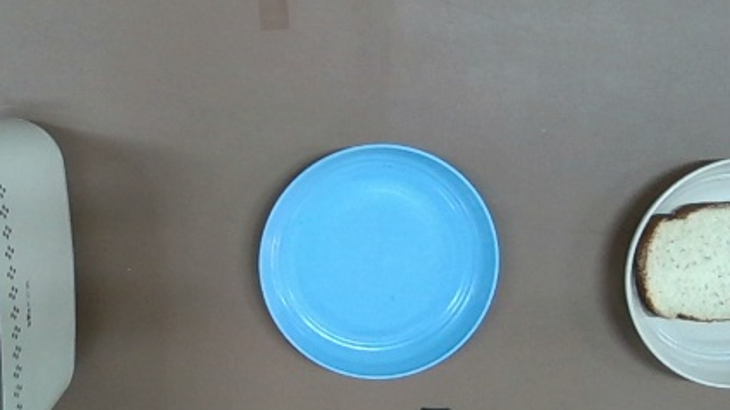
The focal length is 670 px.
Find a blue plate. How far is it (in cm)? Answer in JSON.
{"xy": [379, 254], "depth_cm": 56.5}
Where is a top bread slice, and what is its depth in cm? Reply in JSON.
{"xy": [717, 260], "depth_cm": 55.7}
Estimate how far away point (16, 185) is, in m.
0.45
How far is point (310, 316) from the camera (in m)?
0.57
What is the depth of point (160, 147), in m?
0.56
